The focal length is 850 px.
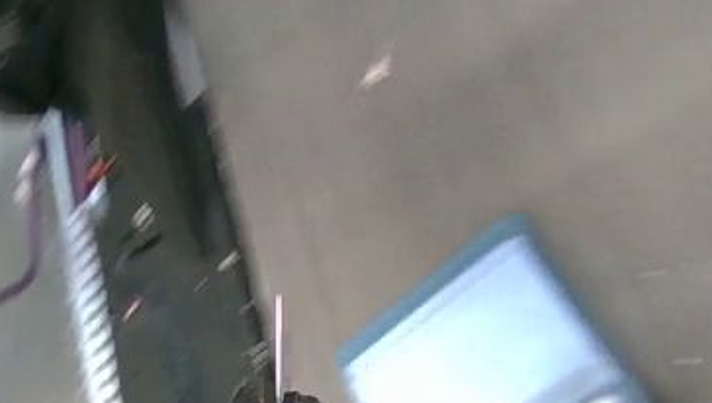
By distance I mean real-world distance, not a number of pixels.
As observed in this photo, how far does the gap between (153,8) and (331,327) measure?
0.722 feet

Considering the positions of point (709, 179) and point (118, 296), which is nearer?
point (709, 179)

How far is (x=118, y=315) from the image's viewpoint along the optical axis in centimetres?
47.4

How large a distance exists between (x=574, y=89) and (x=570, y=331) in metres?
0.102

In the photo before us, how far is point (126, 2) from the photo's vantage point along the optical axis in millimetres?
200

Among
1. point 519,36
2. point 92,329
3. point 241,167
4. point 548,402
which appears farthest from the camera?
point 92,329

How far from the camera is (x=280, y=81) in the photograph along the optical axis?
0.454 metres

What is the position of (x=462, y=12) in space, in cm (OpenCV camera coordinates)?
(4.7, -8.4, 40.1)

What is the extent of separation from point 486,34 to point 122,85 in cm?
21.8

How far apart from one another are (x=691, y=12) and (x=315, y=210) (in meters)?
0.182

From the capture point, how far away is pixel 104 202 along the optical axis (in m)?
0.508

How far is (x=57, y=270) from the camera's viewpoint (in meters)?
0.518

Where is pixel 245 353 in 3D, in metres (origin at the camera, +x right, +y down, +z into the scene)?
(-0.056, 0.076, 0.418)

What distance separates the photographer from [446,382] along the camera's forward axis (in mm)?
340

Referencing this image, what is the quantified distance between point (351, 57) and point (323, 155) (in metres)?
0.050

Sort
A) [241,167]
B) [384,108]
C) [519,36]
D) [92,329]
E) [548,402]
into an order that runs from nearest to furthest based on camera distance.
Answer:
[548,402] → [519,36] → [384,108] → [241,167] → [92,329]

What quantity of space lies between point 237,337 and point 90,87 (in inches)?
8.68

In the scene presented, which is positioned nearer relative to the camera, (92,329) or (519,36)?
(519,36)

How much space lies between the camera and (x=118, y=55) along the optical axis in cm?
20.6

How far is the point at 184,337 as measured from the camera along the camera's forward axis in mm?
442

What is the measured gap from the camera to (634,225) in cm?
32.9

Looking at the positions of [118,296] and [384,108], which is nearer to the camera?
[384,108]

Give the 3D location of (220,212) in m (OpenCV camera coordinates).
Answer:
(-0.074, 0.006, 0.456)
